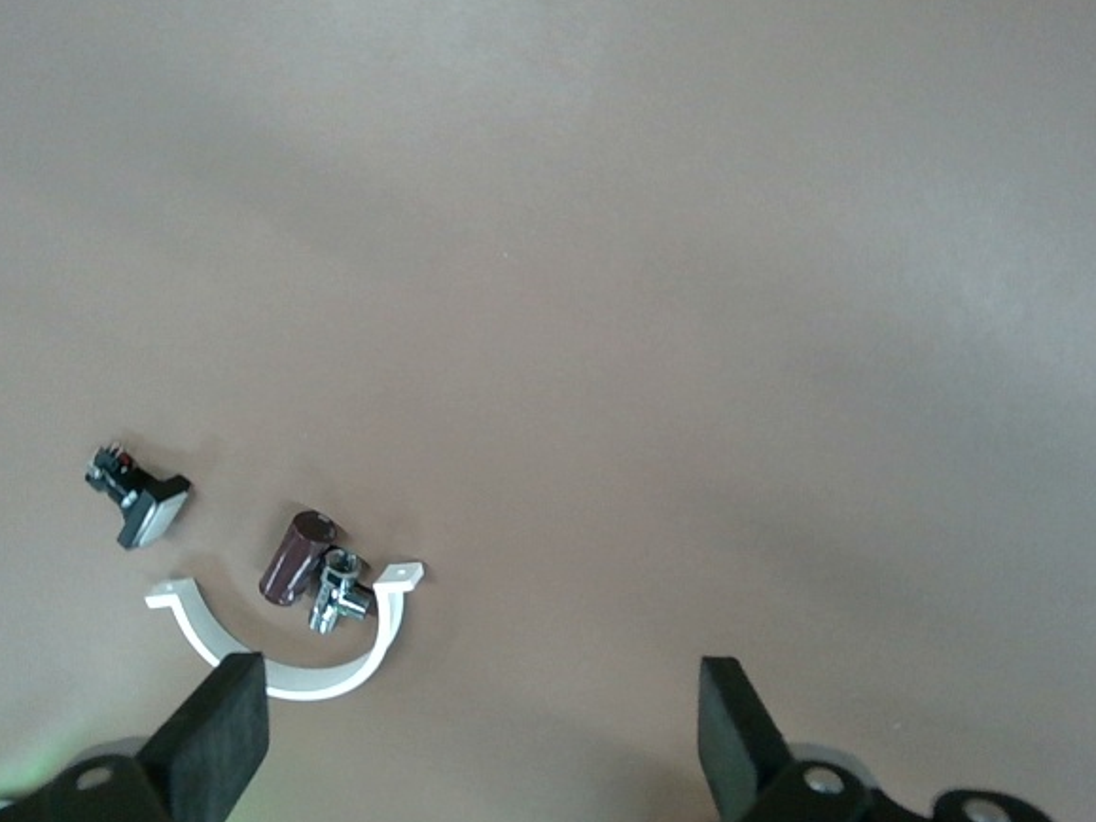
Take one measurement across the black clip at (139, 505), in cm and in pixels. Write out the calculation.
Real size ≈ 6.1 cm
Edges: (87, 482), (173, 521)
Size in pixels = √((173 − 87)² + (521 − 482)²) = 94 px
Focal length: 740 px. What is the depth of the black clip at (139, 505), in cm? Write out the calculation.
Distance = focal length × real size / size in pixels = 740 × 6.1 / 94 = 48.0 cm
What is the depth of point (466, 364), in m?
0.431
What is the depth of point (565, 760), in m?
0.521
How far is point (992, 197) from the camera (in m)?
0.358
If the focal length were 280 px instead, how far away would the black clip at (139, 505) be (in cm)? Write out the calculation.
Distance = focal length × real size / size in pixels = 280 × 6.1 / 94 = 18.2 cm
